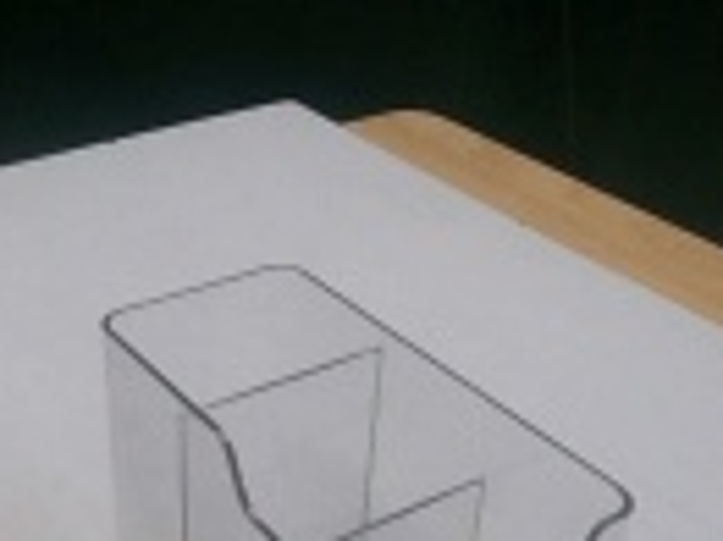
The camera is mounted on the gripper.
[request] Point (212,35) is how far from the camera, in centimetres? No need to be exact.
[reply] approx. 121 centimetres
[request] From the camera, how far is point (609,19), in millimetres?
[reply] approx. 1571 millimetres
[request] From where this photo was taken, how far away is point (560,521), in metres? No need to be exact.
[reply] approx. 0.27 metres
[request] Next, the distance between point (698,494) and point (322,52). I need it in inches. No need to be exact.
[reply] approx. 38 inches
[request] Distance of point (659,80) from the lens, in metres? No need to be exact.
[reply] approx. 1.63 metres
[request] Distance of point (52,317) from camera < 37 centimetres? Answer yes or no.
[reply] no
